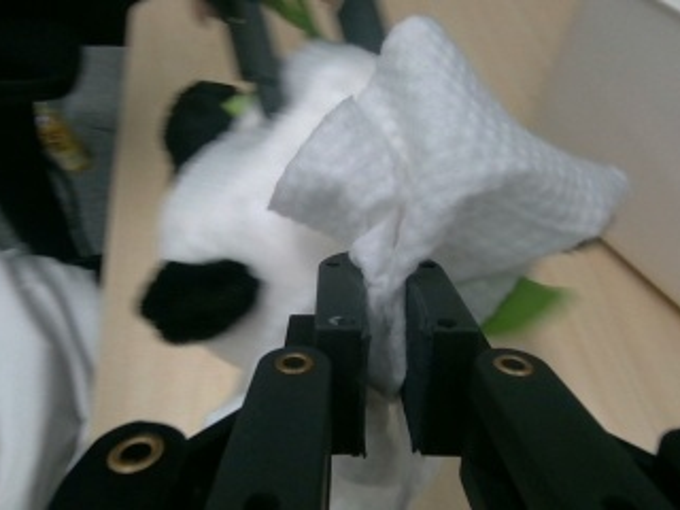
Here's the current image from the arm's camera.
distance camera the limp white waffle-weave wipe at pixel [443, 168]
8.7 centimeters.
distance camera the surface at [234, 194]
13.3 centimeters.
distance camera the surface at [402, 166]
9.4 centimeters.
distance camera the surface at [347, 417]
7.6 centimeters.
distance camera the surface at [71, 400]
34.9 centimeters.
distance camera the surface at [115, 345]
27.9 centimeters.
